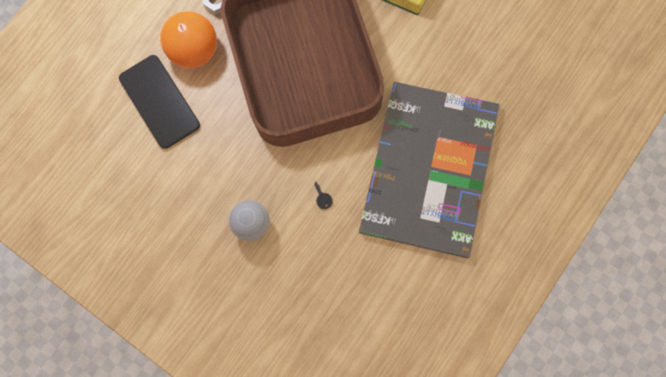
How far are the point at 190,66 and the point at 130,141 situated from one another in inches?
5.68

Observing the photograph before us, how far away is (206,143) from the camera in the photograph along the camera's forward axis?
36.89 inches

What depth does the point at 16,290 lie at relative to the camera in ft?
5.686

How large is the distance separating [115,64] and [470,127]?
546mm

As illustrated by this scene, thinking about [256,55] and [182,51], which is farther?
[256,55]

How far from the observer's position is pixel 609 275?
5.519 ft

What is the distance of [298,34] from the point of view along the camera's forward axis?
966 mm

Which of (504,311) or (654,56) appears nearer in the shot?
(504,311)

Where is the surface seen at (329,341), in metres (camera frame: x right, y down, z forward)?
(-0.005, 0.210, 0.868)

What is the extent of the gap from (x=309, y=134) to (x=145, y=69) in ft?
0.904

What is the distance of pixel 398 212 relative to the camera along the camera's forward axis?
0.890 metres

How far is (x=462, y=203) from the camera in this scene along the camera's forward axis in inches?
35.04

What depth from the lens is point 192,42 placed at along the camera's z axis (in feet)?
2.945

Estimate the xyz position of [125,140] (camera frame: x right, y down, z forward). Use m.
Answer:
(-0.310, -0.071, 0.942)

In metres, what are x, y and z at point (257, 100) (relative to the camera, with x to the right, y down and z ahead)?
(-0.112, -0.132, 0.945)

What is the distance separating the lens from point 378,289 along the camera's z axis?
88.1 cm

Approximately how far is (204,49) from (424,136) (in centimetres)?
34.1

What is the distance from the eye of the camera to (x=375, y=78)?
0.929 m

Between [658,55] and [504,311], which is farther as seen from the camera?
[658,55]

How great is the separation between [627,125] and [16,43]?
3.062ft

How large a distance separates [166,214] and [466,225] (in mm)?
431
